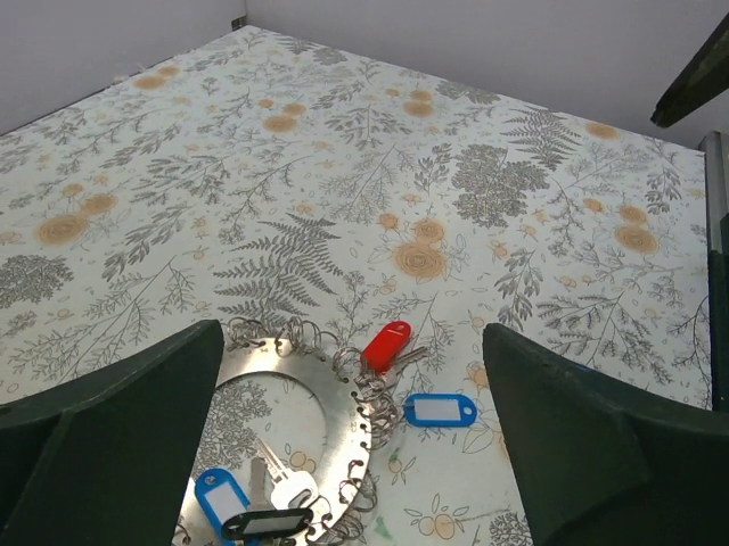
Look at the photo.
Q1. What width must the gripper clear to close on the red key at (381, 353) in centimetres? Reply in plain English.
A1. 2.0cm or so.

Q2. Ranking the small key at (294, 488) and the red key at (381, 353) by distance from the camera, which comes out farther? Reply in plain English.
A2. The red key lies farther out.

